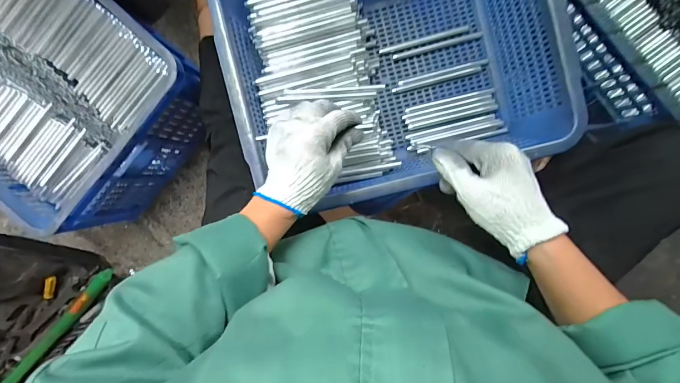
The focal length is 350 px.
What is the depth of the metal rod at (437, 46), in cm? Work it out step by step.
Edge pixels: (392, 58), (482, 33)
Physical size ≈ 15.5 cm
Size in the image = sqrt((482 - 392)^2 + (58 - 33)^2) = 93 px
Depth = focal length * physical size / size in the image = 350 * 15.5 / 93 = 58.3 cm
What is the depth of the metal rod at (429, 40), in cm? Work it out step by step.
Edge pixels: (379, 53), (469, 27)
Physical size ≈ 15.7 cm
Size in the image = sqrt((469 - 379)^2 + (53 - 27)^2) = 94 px
Depth = focal length * physical size / size in the image = 350 * 15.7 / 94 = 58.5 cm
